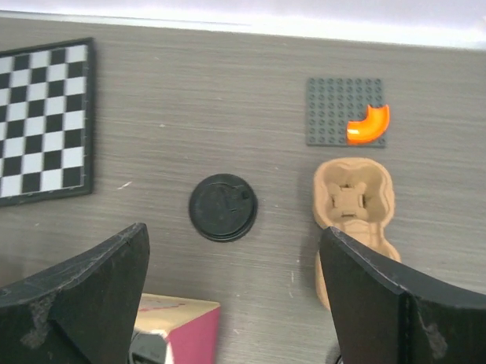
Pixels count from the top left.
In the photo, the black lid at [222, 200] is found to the left of the gripper.
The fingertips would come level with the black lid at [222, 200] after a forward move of 188 mm.
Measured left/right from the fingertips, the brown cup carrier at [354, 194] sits 173 mm to the right.
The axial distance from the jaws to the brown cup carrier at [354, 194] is 241 mm.
